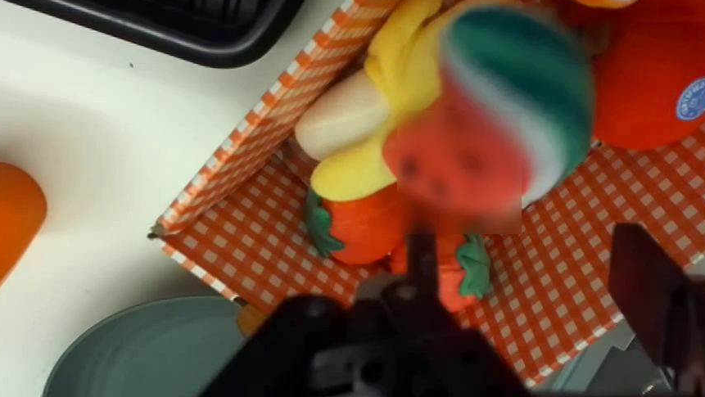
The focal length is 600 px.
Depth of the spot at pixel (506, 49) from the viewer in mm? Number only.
222
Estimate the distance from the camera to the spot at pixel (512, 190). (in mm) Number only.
236
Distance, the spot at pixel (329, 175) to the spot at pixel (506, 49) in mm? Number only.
99
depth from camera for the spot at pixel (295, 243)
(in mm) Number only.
313
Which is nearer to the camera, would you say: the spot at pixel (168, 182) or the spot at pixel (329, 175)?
spot at pixel (329, 175)
